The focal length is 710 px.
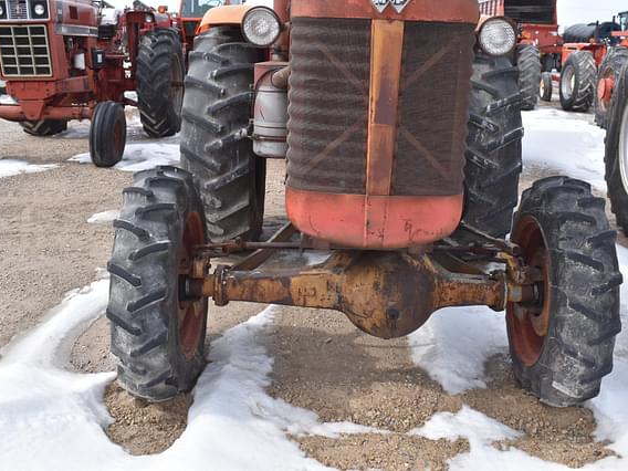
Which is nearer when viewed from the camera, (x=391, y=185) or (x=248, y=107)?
(x=391, y=185)

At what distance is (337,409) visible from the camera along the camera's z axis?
9.68 ft

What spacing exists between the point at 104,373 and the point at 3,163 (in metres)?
5.84

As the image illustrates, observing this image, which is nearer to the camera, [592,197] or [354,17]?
[354,17]

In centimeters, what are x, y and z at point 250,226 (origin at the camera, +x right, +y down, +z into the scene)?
(-41, -6, 452)

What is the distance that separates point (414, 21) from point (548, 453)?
5.40 ft

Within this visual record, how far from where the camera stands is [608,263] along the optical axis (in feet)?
8.87

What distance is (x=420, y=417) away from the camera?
2886 millimetres

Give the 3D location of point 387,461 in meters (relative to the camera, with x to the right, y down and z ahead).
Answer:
(0.27, 0.83, 2.58)

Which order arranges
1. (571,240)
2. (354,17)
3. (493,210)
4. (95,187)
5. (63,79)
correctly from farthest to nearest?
(63,79) > (95,187) > (493,210) > (571,240) > (354,17)

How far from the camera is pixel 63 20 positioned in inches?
333

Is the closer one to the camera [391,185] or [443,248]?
[391,185]

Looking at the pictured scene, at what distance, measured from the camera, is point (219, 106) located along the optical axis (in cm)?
406

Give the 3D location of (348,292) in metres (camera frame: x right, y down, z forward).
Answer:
(0.14, 0.22, 2.77)

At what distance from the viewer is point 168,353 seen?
274 centimetres

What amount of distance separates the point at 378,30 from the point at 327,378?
1632mm

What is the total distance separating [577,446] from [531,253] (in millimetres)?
859

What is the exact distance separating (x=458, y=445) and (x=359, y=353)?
915mm

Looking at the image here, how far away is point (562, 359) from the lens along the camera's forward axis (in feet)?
9.09

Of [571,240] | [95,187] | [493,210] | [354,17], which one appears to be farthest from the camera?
[95,187]

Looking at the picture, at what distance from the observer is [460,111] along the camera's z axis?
8.06ft

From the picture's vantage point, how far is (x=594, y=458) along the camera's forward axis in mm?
2614

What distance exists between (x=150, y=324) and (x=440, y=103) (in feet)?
4.40
